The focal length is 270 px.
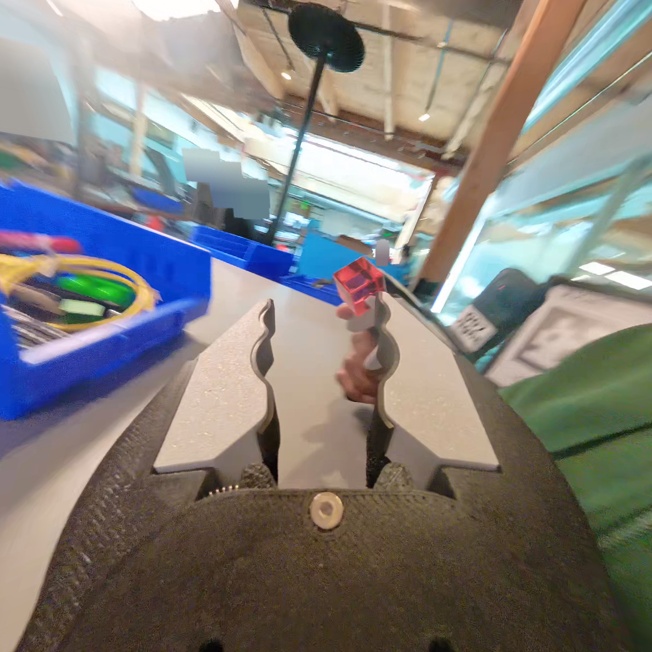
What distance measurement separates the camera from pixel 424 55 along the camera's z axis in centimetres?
344.1

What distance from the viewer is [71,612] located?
4.2cm

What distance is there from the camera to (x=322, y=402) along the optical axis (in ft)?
0.991

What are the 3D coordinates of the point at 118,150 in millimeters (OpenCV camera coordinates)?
(-3188, -2692, 4206)

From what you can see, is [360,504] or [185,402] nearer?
[360,504]

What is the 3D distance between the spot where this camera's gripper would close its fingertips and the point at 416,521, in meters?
0.116

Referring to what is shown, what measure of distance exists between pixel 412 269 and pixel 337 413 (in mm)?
4277

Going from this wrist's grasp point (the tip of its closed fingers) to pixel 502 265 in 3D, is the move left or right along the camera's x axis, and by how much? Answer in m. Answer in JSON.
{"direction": "right", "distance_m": 2.656}

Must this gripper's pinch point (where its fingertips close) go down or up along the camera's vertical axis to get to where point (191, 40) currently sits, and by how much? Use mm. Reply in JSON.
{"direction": "up", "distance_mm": 579}

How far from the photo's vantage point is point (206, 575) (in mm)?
43

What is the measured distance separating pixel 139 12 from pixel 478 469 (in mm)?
954

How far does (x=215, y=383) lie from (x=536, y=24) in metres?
2.253

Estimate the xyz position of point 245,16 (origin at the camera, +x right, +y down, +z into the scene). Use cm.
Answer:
(-113.5, -437.3, 386.5)

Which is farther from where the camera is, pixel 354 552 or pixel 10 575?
pixel 10 575

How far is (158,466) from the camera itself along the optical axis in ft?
0.201

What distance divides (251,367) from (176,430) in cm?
2.7

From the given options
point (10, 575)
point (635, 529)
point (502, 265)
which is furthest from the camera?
point (502, 265)

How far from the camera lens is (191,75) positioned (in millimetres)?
4258

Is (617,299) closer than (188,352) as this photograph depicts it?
No

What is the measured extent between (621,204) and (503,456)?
342.7cm

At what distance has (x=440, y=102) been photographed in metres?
4.245

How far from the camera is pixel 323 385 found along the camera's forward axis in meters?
0.335

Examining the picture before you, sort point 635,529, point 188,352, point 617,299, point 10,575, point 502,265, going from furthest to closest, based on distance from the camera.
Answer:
point 502,265 → point 617,299 → point 188,352 → point 635,529 → point 10,575

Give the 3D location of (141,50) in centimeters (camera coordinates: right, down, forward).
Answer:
(-40.1, -60.0, 59.6)

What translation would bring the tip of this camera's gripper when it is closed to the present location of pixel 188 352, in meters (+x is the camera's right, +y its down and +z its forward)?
(-0.152, 0.046, 0.150)

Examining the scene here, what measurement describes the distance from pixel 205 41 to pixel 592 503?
2.949 feet

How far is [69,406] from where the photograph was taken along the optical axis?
7.51 inches
